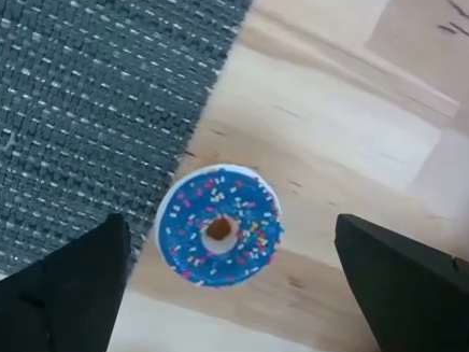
Check whether the width of the blue mini donut located at [225, 193] is under 2.9 cm. Return JSON.
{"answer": false}

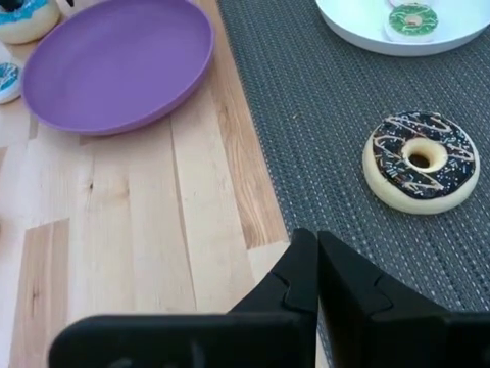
Check whether the width of the cream mini donut located at [420, 154] is under 10 cm. Return JSON.
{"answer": true}

